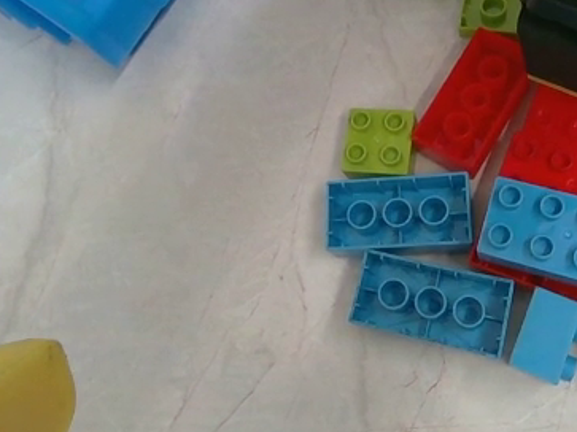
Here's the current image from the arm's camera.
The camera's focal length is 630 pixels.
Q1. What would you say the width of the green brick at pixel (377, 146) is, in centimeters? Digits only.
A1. 3

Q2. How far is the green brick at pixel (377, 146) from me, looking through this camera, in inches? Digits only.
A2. 11

